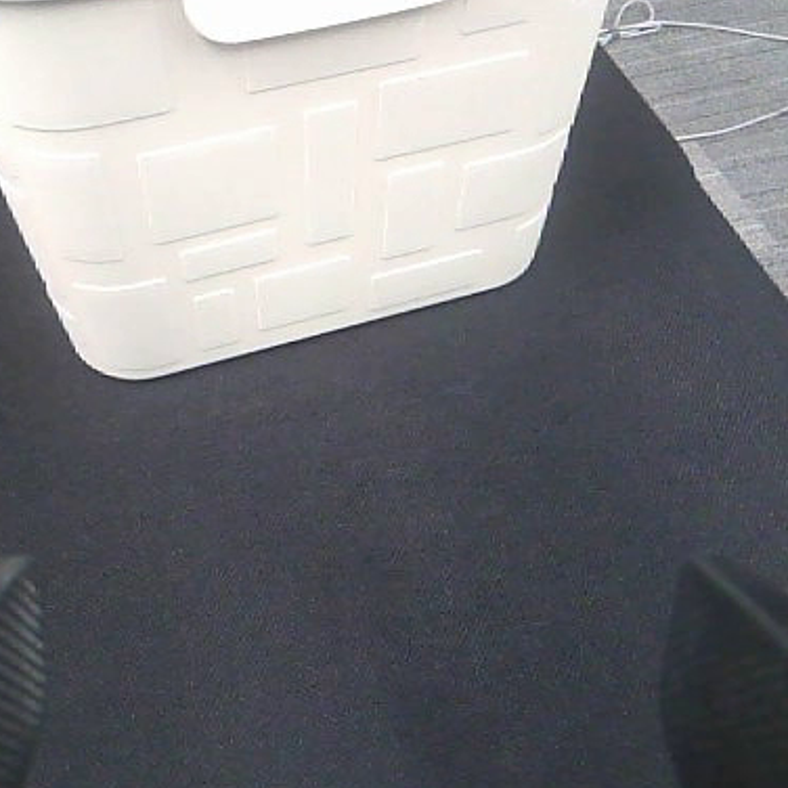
In the left-right direction, the white bin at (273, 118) is displaced from the claw by 22 millimetres left.
For the fingers to point right at the white bin, the wrist-cam view says move up.
Moving straight along its axis, the tool tip reaches the level of the white bin after 247 millimetres.
